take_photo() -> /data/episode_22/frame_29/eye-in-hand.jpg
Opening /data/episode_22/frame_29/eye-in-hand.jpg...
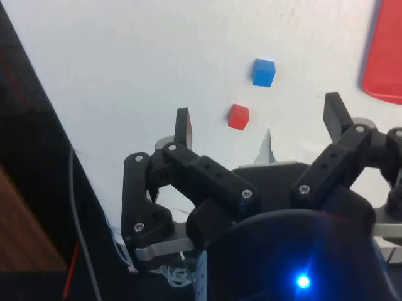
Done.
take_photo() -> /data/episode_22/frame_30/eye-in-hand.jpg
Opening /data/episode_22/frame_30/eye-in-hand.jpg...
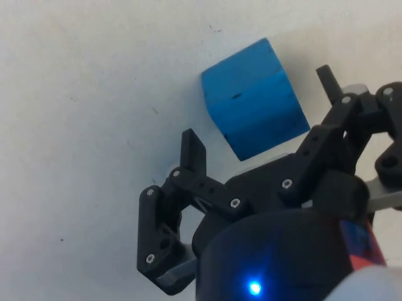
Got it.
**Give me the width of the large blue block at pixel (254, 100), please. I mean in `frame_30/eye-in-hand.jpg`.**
5 cm

